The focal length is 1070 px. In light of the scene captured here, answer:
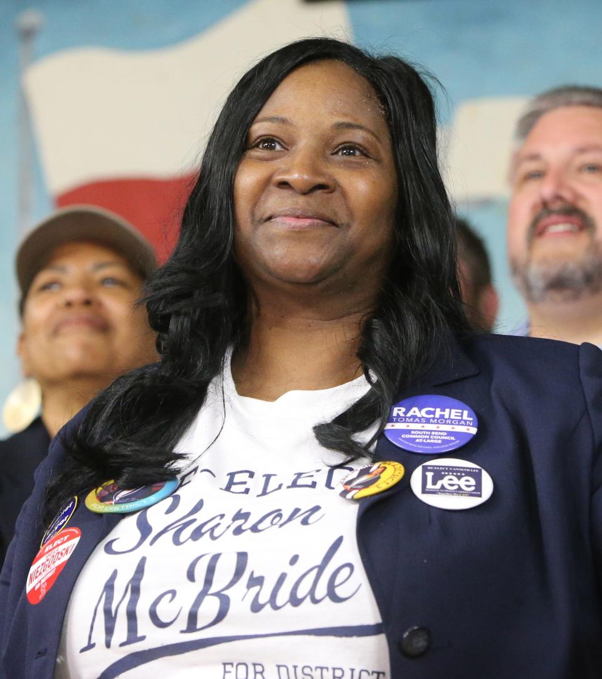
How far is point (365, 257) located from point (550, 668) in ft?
2.33

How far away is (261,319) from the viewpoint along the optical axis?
74.2 inches

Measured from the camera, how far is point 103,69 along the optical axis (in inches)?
124

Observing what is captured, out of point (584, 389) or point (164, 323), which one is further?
point (164, 323)

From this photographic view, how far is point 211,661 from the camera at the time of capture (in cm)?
144

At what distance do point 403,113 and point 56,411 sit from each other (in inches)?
57.0

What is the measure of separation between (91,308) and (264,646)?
164 cm

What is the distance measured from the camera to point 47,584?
63.6 inches

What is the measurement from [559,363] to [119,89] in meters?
1.94

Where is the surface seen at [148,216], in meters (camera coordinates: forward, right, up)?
(3.17, -0.45, 0.36)

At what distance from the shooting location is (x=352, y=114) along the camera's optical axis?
1.78 meters

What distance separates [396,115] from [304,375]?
0.47 meters

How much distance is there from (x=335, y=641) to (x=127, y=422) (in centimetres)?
58

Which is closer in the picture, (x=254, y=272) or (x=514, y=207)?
(x=254, y=272)

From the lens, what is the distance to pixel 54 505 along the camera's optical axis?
5.81 feet

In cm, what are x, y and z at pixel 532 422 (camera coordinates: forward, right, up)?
(154, 33, -12)

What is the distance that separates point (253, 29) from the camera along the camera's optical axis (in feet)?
10.0

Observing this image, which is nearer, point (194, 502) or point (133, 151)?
point (194, 502)

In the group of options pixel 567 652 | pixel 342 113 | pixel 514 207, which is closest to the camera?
pixel 567 652

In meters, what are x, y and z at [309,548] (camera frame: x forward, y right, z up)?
(1.46, 0.01, -0.29)

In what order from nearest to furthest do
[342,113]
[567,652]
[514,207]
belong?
[567,652] → [342,113] → [514,207]

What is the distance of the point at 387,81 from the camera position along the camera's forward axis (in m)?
1.85

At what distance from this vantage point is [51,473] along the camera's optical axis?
5.96 ft
